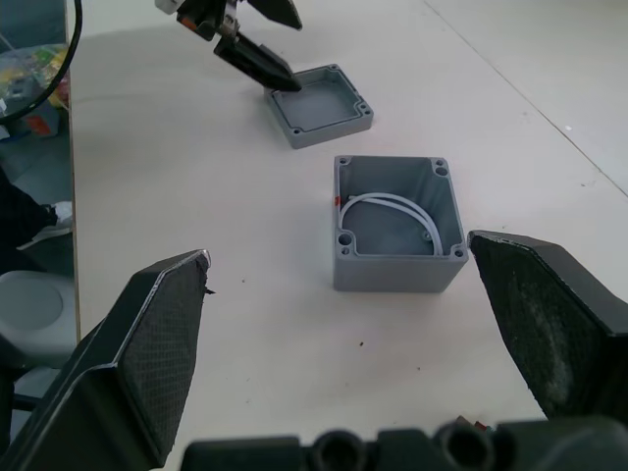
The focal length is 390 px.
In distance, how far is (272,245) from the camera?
25.0 cm

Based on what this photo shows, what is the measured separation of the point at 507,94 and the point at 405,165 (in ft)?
0.570

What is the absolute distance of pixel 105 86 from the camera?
1.113 feet

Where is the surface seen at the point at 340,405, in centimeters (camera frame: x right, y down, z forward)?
(1.2, 8.9, 19.7)

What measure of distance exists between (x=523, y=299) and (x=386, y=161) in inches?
6.76

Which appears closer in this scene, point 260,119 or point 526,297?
point 526,297

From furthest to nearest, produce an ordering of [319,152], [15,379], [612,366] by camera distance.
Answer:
[15,379]
[319,152]
[612,366]

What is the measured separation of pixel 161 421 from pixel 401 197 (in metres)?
0.217

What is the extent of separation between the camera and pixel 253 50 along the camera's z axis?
305mm

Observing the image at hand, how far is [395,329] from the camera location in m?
0.220

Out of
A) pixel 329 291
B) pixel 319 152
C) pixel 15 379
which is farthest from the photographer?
pixel 15 379

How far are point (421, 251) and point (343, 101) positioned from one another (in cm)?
15.3

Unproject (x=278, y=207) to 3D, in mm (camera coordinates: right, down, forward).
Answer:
(-26, -17, 268)

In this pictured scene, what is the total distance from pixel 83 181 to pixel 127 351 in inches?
10.49

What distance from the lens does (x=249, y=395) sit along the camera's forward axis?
0.652 feet

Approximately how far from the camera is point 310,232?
0.846ft

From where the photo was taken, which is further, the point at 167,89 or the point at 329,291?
the point at 167,89

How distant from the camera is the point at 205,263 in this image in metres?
0.105

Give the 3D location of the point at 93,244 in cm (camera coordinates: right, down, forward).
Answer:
(-14.6, 0.8, 25.1)

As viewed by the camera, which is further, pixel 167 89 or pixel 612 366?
pixel 167 89

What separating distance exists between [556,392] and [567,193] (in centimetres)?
25.7

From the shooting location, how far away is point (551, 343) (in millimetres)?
71

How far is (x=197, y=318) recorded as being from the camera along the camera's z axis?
0.095 metres
